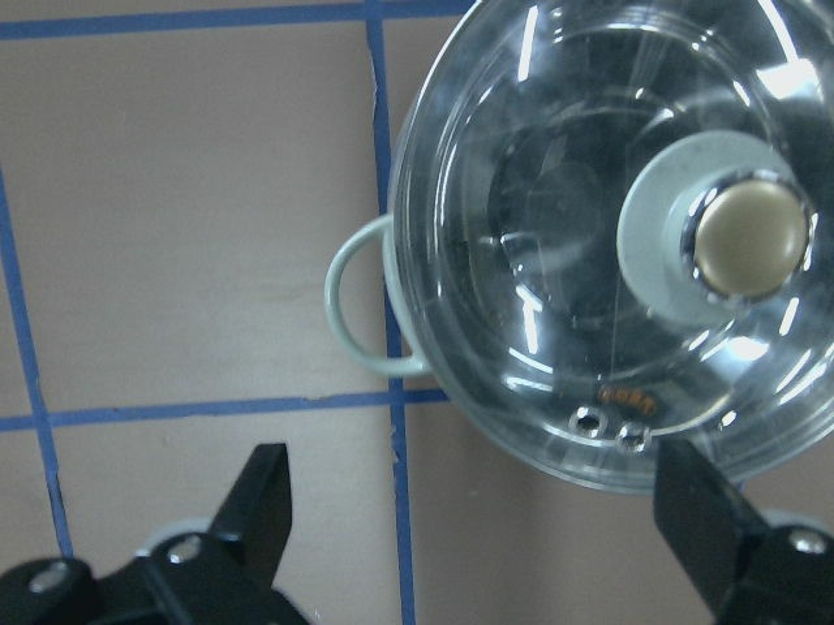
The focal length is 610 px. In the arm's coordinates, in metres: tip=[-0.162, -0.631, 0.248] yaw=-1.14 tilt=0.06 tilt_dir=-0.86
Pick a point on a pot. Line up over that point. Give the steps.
Pot: pixel (575, 276)
Going straight down, the gripper lands at: (446, 351)
Gap right in the image ~ 0.081 m
Gap up in the image ~ 0.019 m
Image right, in the arm's axes = (cos(yaw), sin(yaw)) = (cos(-1.14), sin(-1.14)) = (0.418, -0.909)
Image up, in the arm's axes = (-sin(yaw), cos(yaw)) = (0.909, 0.418)
Move = gap right * image right + gap up * image up = 0.081 * (0.418, -0.909) + 0.019 * (0.909, 0.418) = (0.051, -0.066) m
New position = tip + move = (-0.162, -0.631) + (0.051, -0.066) = (-0.111, -0.697) m
Length of the move = sqrt(0.051**2 + (-0.066)**2) = 0.083 m
Lined up before the move (within 0.02 m)? 0.083 >= 0.02, so no
